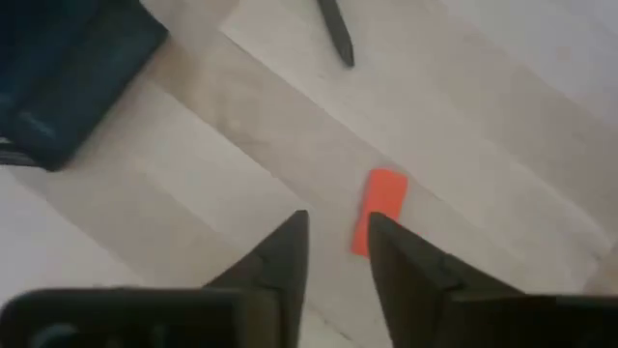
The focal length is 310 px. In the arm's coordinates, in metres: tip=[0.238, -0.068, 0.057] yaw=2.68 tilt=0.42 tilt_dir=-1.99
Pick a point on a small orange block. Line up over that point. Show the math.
Small orange block: at (387, 183)
Spot straight below the gripper: (329, 212)
Offset right in the picture ≈ 0.033 m
Offset up in the picture ≈ 0.017 m
Picture right, in the arm's axes = (cos(yaw), sin(yaw)) = (cos(2.68), sin(2.68)) = (-0.895, 0.445)
Picture up, in the arm's axes = (-sin(yaw), cos(yaw)) = (-0.445, -0.895)
Move = offset right × picture right + offset up × picture up = 0.033 × (-0.895, 0.445) + 0.017 × (-0.445, -0.895) = (-0.037, -0.001) m
New position = tip + move = (0.238, -0.068) + (-0.037, -0.001) = (0.201, -0.069) m
Length of the move = √((-0.037)² + (-0.001)²) = 0.037 m
Lined up before moving (within 0.02 m)? 0.037 ≥ 0.02, so no
